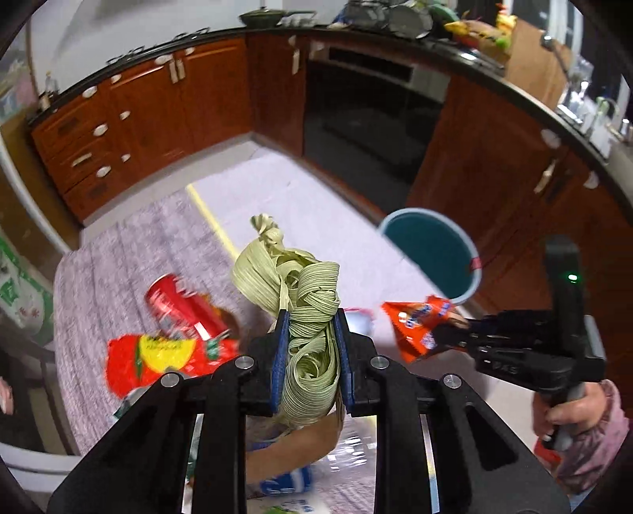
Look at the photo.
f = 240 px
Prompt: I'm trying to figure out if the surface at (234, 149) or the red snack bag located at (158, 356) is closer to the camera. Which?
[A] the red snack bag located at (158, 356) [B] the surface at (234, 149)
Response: [A] the red snack bag located at (158, 356)

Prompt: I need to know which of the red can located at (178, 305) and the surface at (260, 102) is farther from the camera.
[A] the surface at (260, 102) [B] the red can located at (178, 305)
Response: [A] the surface at (260, 102)

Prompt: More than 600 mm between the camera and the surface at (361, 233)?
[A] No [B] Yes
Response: [A] No

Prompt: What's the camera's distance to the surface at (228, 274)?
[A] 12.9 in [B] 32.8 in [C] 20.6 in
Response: [A] 12.9 in

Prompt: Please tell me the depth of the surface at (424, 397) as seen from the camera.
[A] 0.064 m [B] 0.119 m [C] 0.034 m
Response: [A] 0.064 m

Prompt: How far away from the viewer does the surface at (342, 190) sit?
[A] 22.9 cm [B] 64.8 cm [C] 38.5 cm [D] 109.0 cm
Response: [D] 109.0 cm

